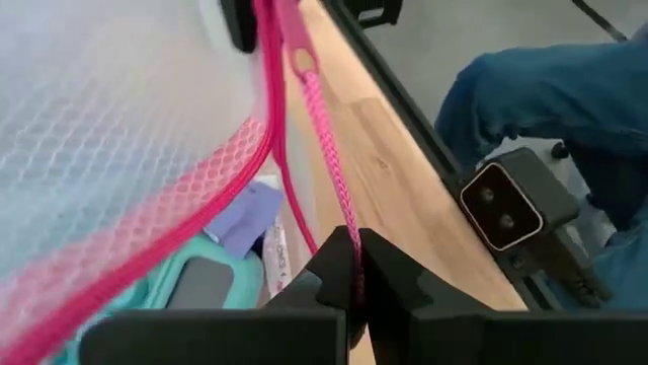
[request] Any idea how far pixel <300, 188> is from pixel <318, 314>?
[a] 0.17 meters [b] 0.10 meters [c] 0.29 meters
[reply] [a]
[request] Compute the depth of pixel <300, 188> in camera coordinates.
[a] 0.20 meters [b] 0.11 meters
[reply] [a]
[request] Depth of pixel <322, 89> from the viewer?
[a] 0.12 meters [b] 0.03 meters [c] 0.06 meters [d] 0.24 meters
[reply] [d]
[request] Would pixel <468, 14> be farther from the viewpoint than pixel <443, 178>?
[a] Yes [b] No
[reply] [a]
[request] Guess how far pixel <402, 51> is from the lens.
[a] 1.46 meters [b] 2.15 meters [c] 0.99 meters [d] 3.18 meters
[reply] [a]
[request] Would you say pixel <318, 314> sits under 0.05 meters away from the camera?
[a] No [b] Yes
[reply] [b]
